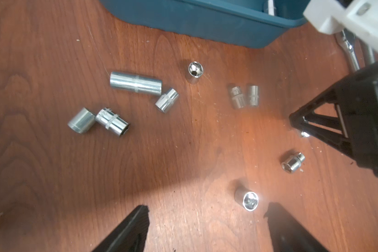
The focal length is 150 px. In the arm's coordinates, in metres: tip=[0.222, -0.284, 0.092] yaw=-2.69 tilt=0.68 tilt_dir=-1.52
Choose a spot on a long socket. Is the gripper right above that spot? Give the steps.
Long socket: pixel (135, 83)
Going straight down, the gripper lands at: (188, 178)
Gap right in the picture ≈ -0.057 m
Gap up in the picture ≈ 0.092 m
Picture right, in the arm's axes = (cos(yaw), sin(yaw)) = (cos(-2.69), sin(-2.69)) = (-0.900, -0.436)
Picture up, in the arm's axes = (-sin(yaw), cos(yaw)) = (0.436, -0.900)
Move = gap right × picture right + gap up × picture up = -0.057 × (-0.900, -0.436) + 0.092 × (0.436, -0.900) = (0.091, -0.058) m
New position = tip + move = (0.222, -0.284) + (0.091, -0.058) = (0.313, -0.342) m
Length of the move = √(0.091² + (-0.058)²) = 0.108 m
Lined up (within 0.02 m)? 0.108 ≥ 0.02, so no
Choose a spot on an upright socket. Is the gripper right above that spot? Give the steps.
Upright socket: pixel (247, 198)
Going straight down, the gripper lands at: (188, 178)
Gap right in the picture ≈ 0.065 m
Gap up in the picture ≈ -0.022 m
Picture right, in the arm's axes = (cos(yaw), sin(yaw)) = (cos(-2.69), sin(-2.69)) = (-0.900, -0.436)
Picture up, in the arm's axes = (-sin(yaw), cos(yaw)) = (0.436, -0.900)
Move = gap right × picture right + gap up × picture up = 0.065 × (-0.900, -0.436) + (-0.022) × (0.436, -0.900) = (-0.068, -0.009) m
New position = tip + move = (0.222, -0.284) + (-0.068, -0.009) = (0.154, -0.293) m
Length of the move = √((-0.068)² + (-0.009)²) = 0.069 m
Lined up (within 0.02 m)? 0.069 ≥ 0.02, so no
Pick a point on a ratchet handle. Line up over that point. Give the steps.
Ratchet handle: pixel (349, 49)
Going straight down, the gripper lands at: (188, 178)
Gap right in the picture ≈ 0.272 m
Gap up in the picture ≈ 0.188 m
Picture right, in the arm's axes = (cos(yaw), sin(yaw)) = (cos(-2.69), sin(-2.69)) = (-0.900, -0.436)
Picture up, in the arm's axes = (-sin(yaw), cos(yaw)) = (0.436, -0.900)
Move = gap right × picture right + gap up × picture up = 0.272 × (-0.900, -0.436) + 0.188 × (0.436, -0.900) = (-0.163, -0.288) m
New position = tip + move = (0.222, -0.284) + (-0.163, -0.288) = (0.059, -0.572) m
Length of the move = √((-0.163)² + (-0.288)²) = 0.331 m
Lined up before the move (within 0.02 m)? 0.331 ≥ 0.02, so no
